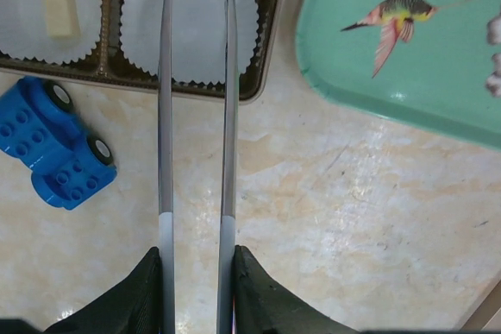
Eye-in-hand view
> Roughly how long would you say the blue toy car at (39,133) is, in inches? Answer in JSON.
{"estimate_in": 3.6}
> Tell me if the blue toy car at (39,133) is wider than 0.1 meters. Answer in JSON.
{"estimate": false}
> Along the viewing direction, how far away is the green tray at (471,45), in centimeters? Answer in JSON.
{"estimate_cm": 24.6}
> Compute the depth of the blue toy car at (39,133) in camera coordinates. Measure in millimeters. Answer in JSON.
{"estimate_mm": 253}
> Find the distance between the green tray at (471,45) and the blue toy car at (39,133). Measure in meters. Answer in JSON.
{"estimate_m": 0.297}
